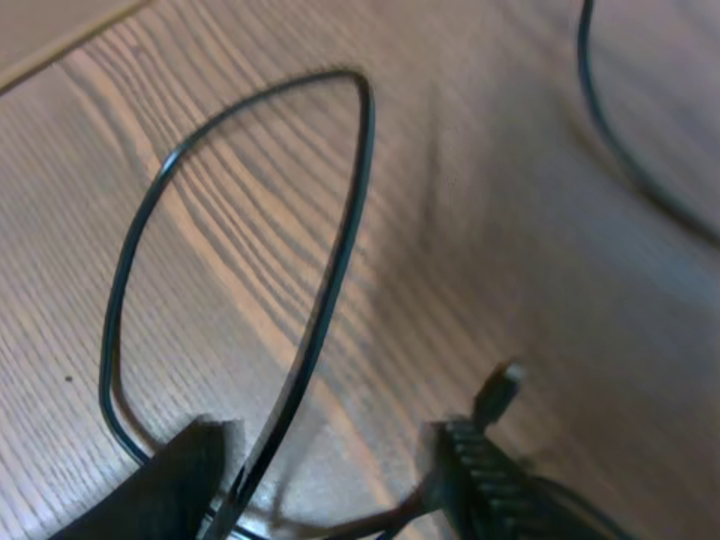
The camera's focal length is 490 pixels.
* **measured depth of the spot at (345, 498):** 0.201 m
* **range to the spot at (426, 176):** 0.235 m
* **camera-to-spot at (698, 83) distance:** 0.256 m
